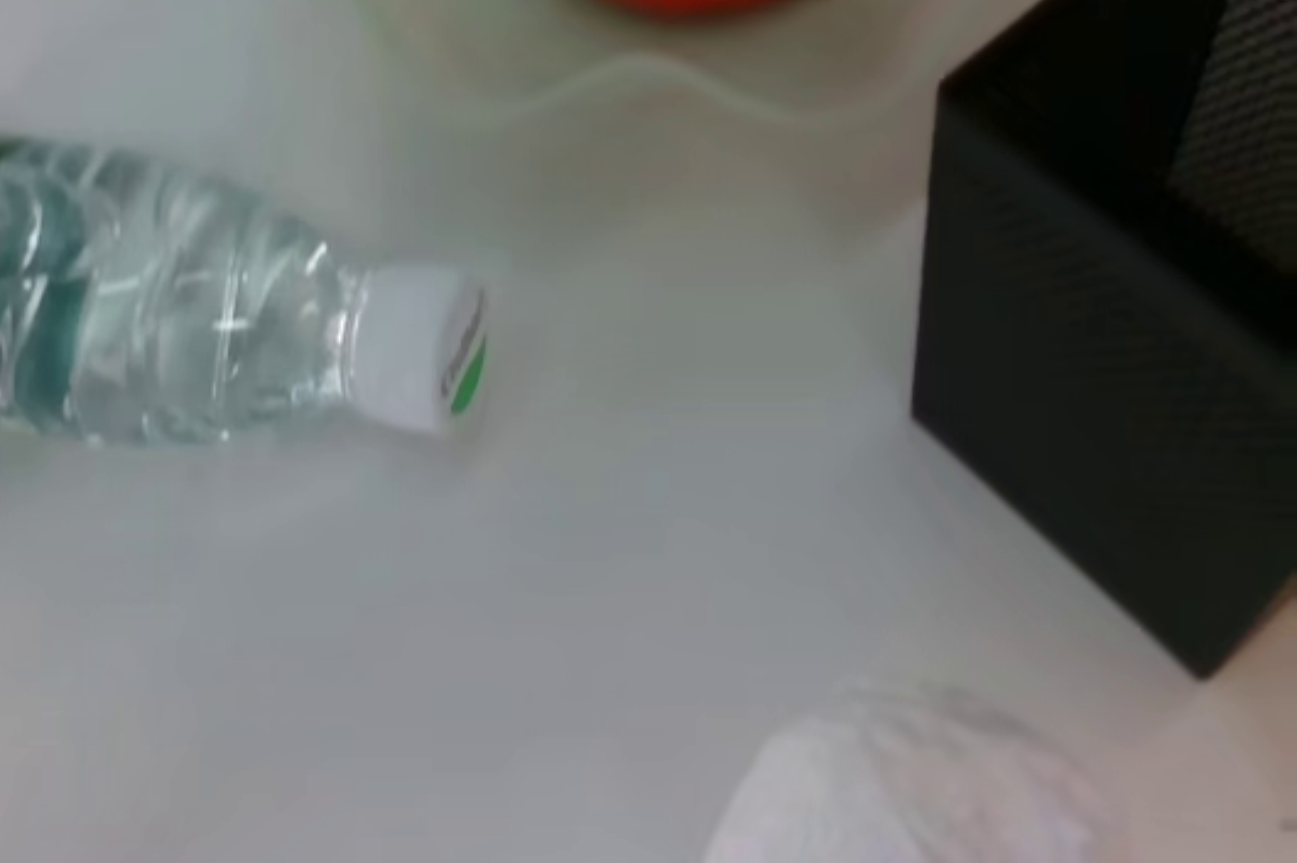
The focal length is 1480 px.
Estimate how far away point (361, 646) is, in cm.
29.3
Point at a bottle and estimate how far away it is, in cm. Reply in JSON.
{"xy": [106, 297], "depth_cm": 28.9}
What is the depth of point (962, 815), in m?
0.259
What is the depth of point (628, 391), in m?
0.309
